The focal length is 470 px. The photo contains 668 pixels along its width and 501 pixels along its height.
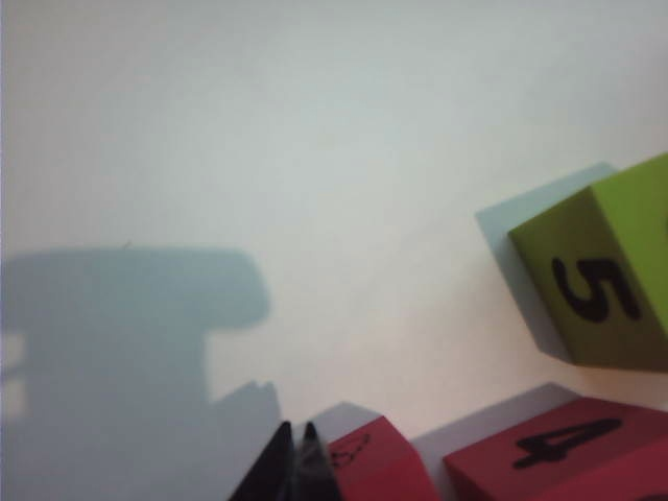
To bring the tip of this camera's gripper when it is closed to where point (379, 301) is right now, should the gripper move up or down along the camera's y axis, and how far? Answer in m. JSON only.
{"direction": "up", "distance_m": 0.022}

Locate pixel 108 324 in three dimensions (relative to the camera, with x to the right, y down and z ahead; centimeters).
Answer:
(-7.4, 2.3, 15.1)

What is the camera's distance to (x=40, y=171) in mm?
159

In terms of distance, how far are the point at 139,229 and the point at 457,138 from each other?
11.4 cm

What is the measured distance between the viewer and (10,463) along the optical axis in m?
0.142

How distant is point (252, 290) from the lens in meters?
0.155

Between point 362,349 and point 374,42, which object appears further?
point 374,42

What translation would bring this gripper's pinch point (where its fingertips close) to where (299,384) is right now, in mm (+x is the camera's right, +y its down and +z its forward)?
(-5, 4, 56)

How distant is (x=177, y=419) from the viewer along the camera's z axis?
14.7 cm

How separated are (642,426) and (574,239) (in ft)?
0.160

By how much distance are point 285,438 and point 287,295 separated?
0.230 ft

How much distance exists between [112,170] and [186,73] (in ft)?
0.140

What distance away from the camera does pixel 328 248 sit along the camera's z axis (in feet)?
0.522

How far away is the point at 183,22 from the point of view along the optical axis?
6.75 inches

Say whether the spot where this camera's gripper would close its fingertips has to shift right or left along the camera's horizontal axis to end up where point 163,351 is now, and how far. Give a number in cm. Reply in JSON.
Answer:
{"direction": "left", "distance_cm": 4.7}

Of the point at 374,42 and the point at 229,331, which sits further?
the point at 374,42

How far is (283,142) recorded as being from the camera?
6.50 inches

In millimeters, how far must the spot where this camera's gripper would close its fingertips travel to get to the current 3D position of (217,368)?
63

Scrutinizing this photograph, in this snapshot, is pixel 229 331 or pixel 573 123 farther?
pixel 573 123

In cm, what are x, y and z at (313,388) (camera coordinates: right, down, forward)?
(-0.9, 4.3, 15.0)

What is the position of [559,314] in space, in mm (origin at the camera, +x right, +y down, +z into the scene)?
(69, 20, 152)

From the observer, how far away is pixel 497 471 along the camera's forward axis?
0.122 meters

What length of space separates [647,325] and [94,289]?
15.7 centimetres

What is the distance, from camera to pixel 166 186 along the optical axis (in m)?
0.160
